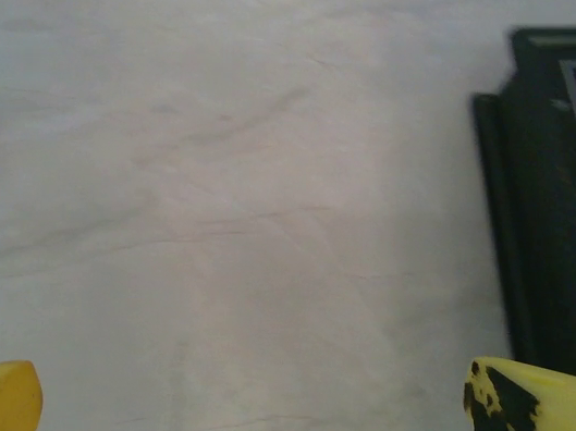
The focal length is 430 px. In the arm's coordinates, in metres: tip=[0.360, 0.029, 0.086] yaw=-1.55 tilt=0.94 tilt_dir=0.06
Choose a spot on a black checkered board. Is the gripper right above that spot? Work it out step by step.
Black checkered board: pixel (543, 199)
Going straight down, the gripper lands at: (261, 407)
Error right in the image ≈ 0.103 m
Error up in the image ≈ 0.066 m
Image right, in the arm's axes = (cos(yaw), sin(yaw)) = (cos(-1.55), sin(-1.55)) = (0.021, -1.000)
Image up, in the arm's axes = (-sin(yaw), cos(yaw)) = (1.000, 0.021)
Move = error right · image right + error up · image up = 0.103 · (0.021, -1.000) + 0.066 · (1.000, 0.021) = (0.068, -0.102) m
Target = tip + move = (0.360, 0.029) + (0.068, -0.102) = (0.428, -0.073) m
Length of the move = √(0.068² + (-0.102)²) = 0.123 m
Lined up (within 0.02 m)? 0.123 ≥ 0.02, so no
